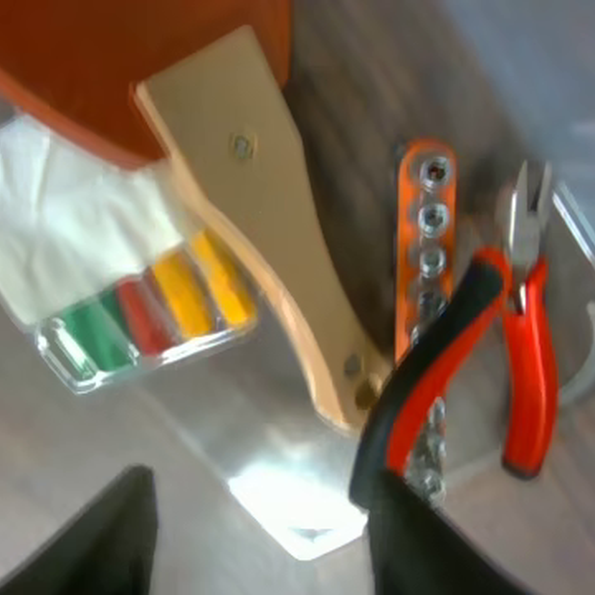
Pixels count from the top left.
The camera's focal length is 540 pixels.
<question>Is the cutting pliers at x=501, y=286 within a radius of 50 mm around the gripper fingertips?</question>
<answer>No.</answer>
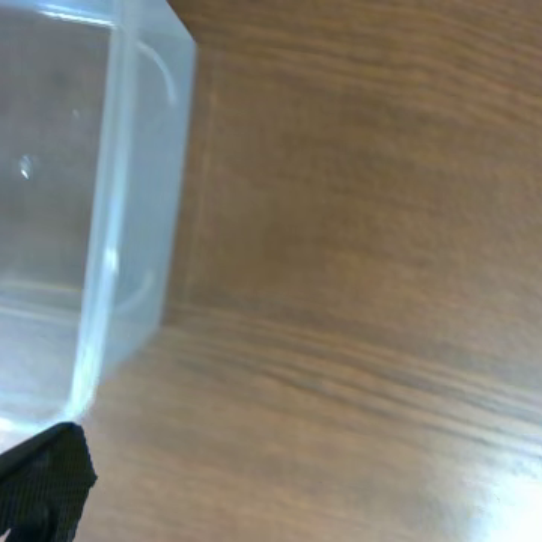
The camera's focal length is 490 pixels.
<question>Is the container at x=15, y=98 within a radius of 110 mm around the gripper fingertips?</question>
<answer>No.</answer>
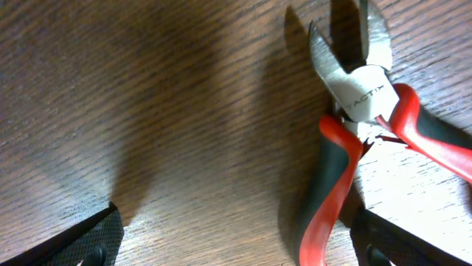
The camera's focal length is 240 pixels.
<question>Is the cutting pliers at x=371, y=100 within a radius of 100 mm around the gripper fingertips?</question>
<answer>Yes.</answer>
